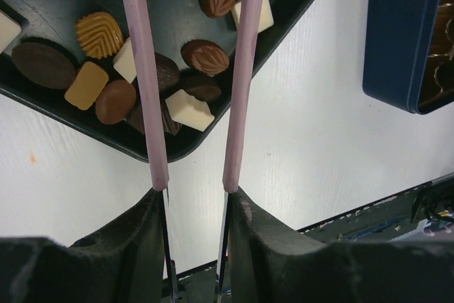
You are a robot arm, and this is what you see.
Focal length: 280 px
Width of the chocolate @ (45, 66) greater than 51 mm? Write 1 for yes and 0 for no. 0
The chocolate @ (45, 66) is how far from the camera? 175 mm
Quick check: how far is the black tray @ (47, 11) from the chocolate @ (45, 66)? 35 mm
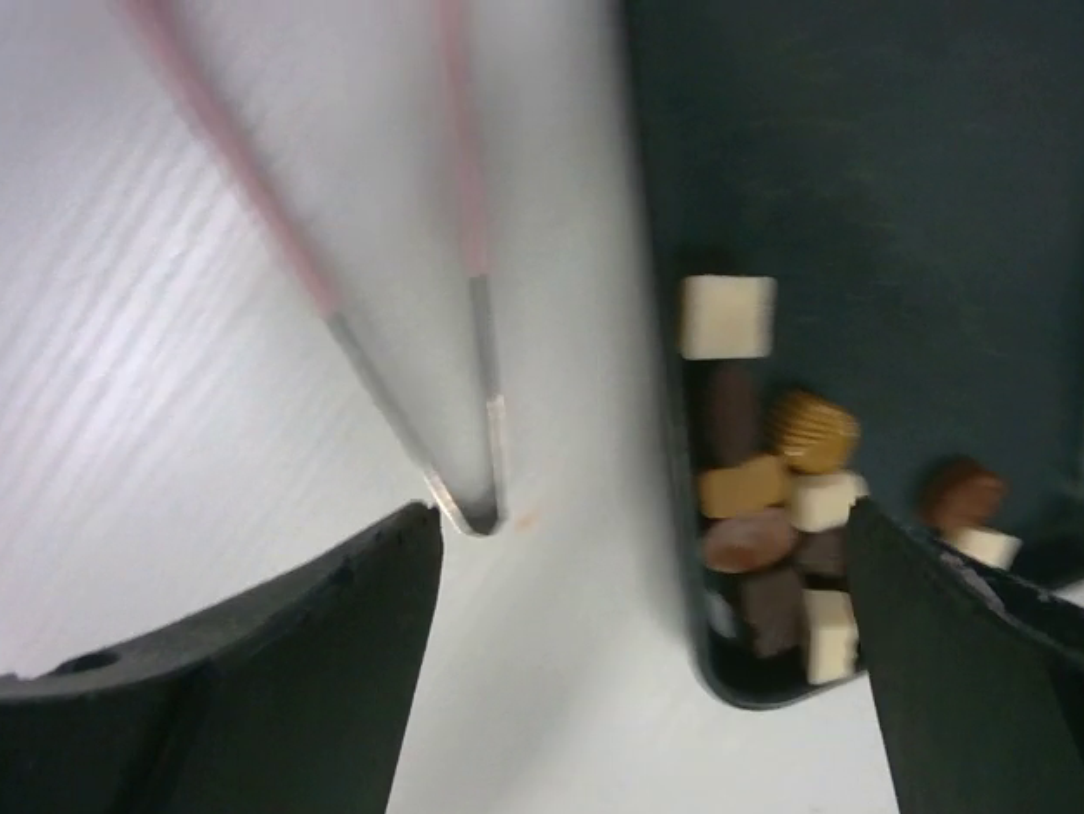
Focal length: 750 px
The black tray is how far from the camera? 273 mm
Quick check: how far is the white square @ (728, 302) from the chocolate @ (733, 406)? 35 mm
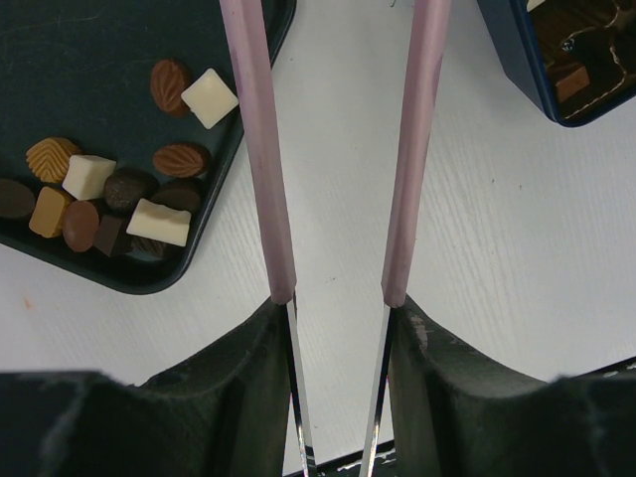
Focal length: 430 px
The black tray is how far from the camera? 276 mm
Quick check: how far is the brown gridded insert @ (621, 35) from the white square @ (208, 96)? 243 mm
